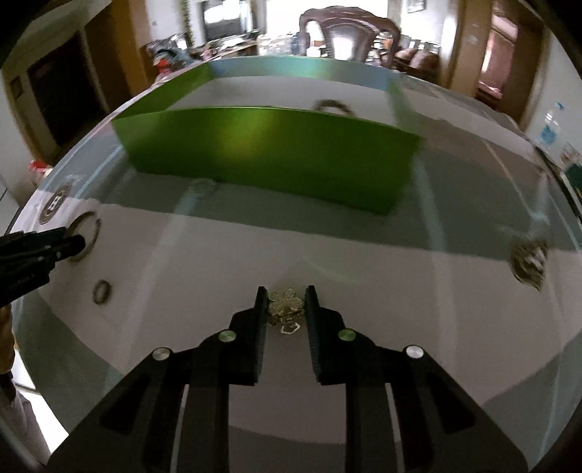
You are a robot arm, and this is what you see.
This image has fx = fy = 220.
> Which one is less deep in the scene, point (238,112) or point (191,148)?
point (238,112)
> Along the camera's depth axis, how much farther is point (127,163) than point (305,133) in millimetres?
94
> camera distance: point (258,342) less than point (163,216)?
Yes.
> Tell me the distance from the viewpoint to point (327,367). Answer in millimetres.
66
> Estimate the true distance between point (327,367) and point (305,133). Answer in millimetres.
125
